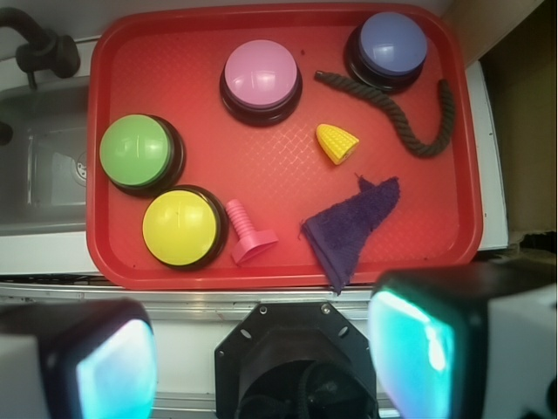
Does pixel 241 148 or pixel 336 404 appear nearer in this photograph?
pixel 336 404

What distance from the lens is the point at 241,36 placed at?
31.0 cm

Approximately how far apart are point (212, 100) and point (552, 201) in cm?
35.3

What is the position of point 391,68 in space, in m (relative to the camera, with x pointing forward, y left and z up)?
(0.275, -0.124, 0.143)

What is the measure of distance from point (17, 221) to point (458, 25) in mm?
538

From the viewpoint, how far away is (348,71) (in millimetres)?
301

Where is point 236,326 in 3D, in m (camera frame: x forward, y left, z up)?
(0.279, 0.028, -0.110)

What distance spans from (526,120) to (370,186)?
0.18 meters

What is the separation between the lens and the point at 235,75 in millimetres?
271

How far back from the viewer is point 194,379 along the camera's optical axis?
28.6cm

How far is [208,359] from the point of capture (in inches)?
11.31

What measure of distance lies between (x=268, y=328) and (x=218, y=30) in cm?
32.1

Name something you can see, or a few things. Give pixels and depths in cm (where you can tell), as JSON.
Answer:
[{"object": "purple cloth", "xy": [353, 228], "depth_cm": 28.1}, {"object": "yellow button", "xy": [180, 228], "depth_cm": 26.8}, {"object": "dark rope", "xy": [402, 125]}, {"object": "pink button", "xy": [259, 77], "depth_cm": 27.0}, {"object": "yellow corn cob", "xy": [337, 142], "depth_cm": 27.2}, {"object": "red tray", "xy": [454, 130], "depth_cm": 29.7}]

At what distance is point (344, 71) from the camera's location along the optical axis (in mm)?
305

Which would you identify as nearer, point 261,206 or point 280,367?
point 280,367

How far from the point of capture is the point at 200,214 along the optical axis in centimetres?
27.0

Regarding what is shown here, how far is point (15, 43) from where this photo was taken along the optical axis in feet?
1.00
